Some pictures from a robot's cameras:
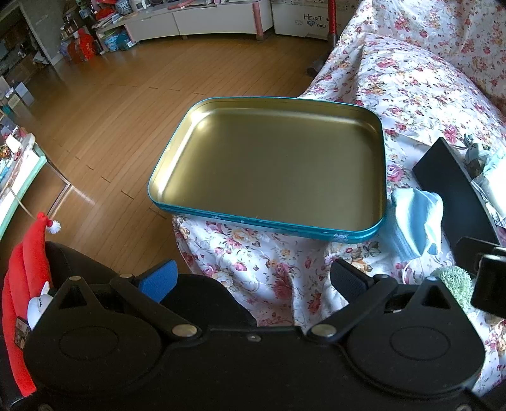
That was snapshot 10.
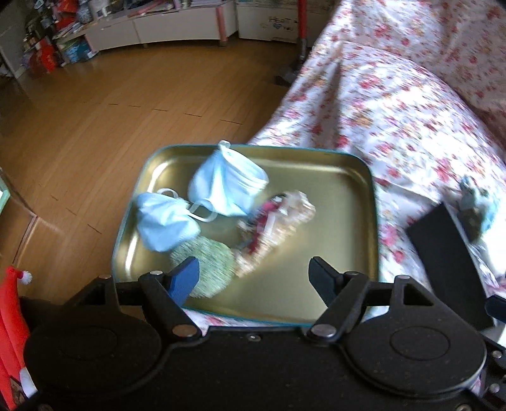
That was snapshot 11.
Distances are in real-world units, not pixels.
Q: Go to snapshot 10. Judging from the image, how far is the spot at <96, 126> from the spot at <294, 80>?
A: 116.6 cm
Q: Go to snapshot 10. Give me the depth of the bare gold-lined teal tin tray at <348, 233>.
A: 22.2 cm
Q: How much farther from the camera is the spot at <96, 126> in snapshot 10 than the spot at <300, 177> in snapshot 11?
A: 83.2 cm
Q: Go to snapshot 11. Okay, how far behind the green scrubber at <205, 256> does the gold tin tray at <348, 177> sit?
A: 6.8 cm
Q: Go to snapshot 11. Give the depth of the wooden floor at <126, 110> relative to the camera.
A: 102.1 cm
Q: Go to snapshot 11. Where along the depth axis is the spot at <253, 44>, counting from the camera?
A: 124.4 cm
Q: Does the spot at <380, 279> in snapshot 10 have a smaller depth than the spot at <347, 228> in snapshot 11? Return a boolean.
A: true
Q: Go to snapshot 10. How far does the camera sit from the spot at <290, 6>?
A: 108.1 cm
